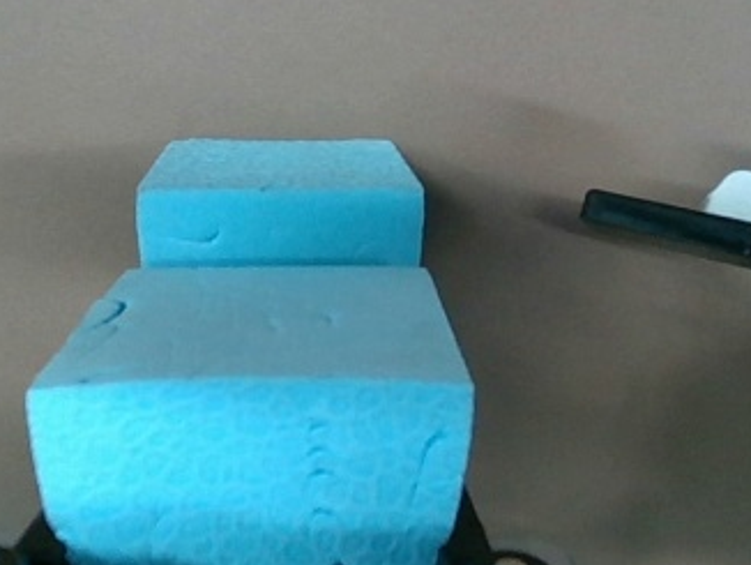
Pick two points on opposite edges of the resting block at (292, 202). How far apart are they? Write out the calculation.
True size ≈ 5.6 cm
Edges: (139, 201), (422, 203)
Size in the image = √((422 − 139)² + (203 − 201)²) = 283 px
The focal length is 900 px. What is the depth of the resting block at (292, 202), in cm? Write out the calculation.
Distance = focal length × true size / size in the image = 900 × 5.6 / 283 = 17.8 cm
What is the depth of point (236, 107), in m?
0.235
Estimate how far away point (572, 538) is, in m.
0.265
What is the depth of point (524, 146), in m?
0.242
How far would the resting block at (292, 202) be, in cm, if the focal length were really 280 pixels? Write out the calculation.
Distance = focal length × true size / size in the image = 280 × 5.6 / 283 = 5.5 cm
